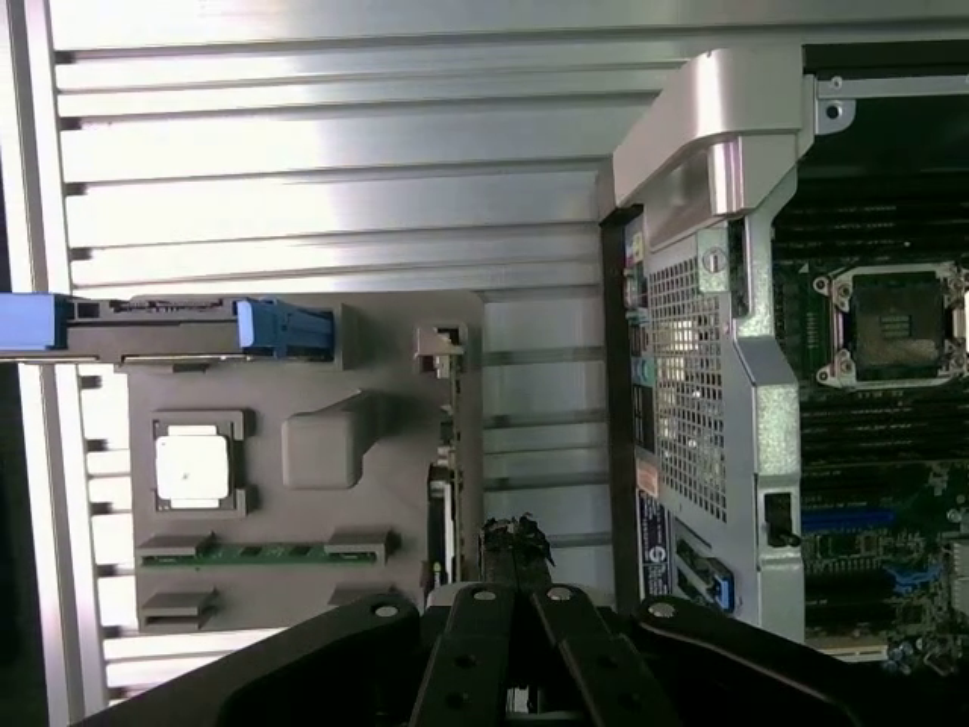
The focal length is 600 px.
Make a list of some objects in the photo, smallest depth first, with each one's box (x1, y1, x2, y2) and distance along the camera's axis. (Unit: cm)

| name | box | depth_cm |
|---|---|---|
| silver computer case | [600, 47, 815, 641] | 22.0 |
| green RAM module | [141, 542, 379, 568] | 35.2 |
| green computer motherboard | [774, 182, 969, 674] | 36.1 |

